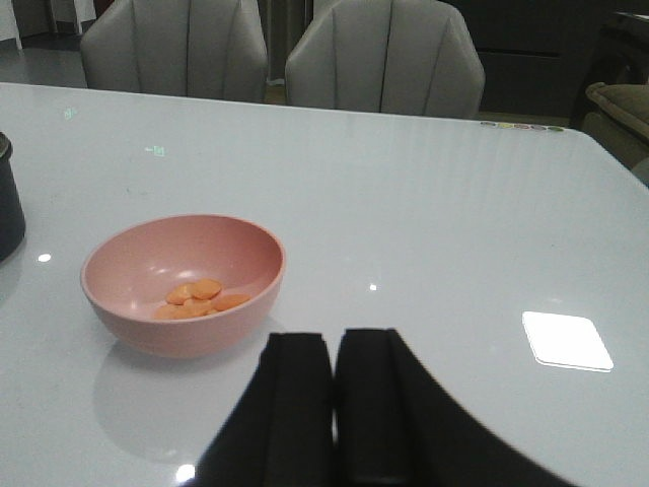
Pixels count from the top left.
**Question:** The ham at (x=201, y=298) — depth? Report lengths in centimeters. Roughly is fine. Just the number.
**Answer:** 38

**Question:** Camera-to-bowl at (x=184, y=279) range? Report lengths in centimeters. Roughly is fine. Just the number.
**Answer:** 39

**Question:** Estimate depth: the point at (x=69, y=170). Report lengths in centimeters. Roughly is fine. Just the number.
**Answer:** 60

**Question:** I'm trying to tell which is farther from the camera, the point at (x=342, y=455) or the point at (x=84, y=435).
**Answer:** point at (x=84, y=435)

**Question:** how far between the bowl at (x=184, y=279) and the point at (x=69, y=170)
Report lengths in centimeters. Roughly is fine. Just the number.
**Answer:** 31

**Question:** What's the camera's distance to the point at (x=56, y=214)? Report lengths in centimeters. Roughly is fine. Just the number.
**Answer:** 51

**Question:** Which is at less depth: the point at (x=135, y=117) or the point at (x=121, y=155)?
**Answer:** point at (x=121, y=155)

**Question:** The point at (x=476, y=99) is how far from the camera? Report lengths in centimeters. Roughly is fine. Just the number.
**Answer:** 117

